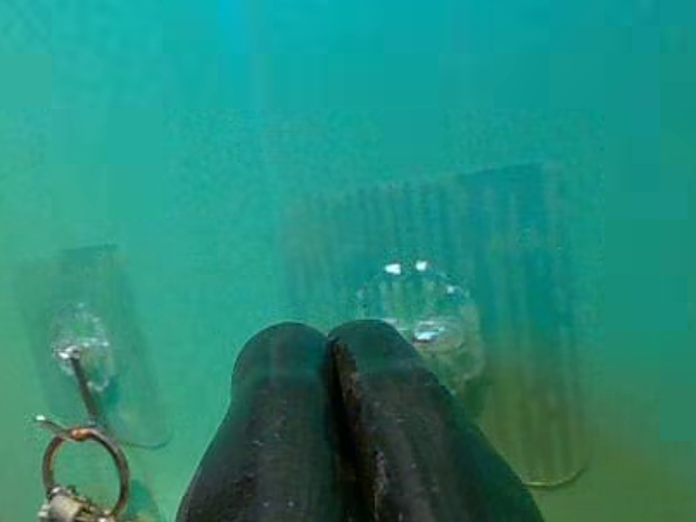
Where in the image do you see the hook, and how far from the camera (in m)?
(420, 313), 0.122 m

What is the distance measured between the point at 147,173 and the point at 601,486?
0.107m

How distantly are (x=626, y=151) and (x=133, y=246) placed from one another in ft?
0.347

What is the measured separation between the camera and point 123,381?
172mm

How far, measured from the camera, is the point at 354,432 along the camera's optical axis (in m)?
0.073

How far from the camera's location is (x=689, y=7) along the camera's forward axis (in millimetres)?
92

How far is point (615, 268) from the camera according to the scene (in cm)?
10.3

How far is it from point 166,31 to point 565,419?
102mm

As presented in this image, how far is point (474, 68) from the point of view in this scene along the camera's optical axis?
0.352 ft

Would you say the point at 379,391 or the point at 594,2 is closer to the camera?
the point at 379,391

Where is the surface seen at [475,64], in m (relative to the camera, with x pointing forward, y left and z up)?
(0.107, -0.018, 0.029)

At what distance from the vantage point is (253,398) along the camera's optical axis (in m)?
0.075

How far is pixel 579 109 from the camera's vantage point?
3.99 inches

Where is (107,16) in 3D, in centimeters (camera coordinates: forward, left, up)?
(14.5, 5.1, 5.2)

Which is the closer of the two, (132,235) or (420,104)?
(420,104)

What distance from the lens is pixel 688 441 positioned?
104mm

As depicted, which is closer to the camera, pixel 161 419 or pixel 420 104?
pixel 420 104
